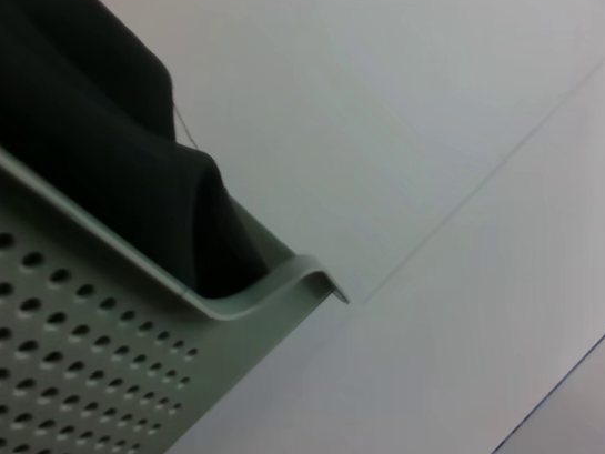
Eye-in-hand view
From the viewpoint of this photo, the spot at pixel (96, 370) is 8.0 inches away.
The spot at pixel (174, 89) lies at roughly 18.1 inches from the camera.
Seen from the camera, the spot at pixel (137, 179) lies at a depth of 6.5 inches.
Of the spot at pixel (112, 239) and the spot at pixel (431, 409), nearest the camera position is the spot at pixel (112, 239).
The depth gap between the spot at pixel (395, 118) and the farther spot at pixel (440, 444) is 9.9 inches.
